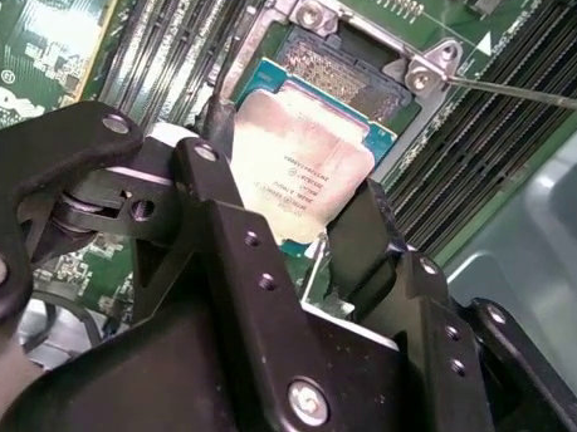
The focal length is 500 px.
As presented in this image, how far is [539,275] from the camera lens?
0.627ft

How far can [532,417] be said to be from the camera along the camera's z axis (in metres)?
0.101

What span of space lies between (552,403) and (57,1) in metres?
0.185

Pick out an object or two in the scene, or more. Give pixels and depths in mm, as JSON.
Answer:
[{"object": "cpu", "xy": [303, 163], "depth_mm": 149}, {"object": "open socket", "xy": [348, 69], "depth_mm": 181}, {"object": "thin lever", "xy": [529, 94], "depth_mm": 146}]

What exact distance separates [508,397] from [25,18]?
187 mm

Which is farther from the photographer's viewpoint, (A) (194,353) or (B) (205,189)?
(B) (205,189)

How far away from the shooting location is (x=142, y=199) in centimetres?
10.4

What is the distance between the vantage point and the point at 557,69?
184 millimetres

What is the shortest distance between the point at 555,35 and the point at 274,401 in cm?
17.2

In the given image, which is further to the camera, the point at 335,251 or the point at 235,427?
the point at 335,251

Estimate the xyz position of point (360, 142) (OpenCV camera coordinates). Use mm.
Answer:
(21, -22, 149)

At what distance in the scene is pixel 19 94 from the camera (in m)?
0.184

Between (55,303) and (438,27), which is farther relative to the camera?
(55,303)

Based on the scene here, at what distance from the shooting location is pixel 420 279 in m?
0.120

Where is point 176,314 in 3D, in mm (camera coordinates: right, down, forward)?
(-17, 15, 76)

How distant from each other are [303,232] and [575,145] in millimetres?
119

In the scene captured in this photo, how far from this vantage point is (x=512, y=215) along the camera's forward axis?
0.215 metres

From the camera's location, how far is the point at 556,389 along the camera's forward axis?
0.105 m
